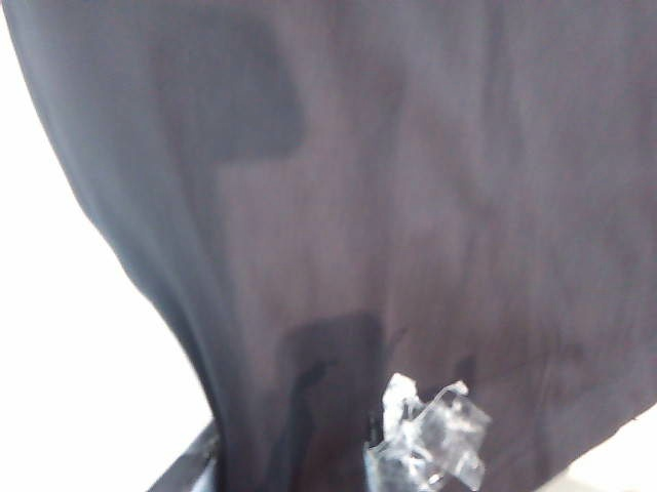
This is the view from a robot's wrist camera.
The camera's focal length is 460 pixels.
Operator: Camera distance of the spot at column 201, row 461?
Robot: 8.3cm.
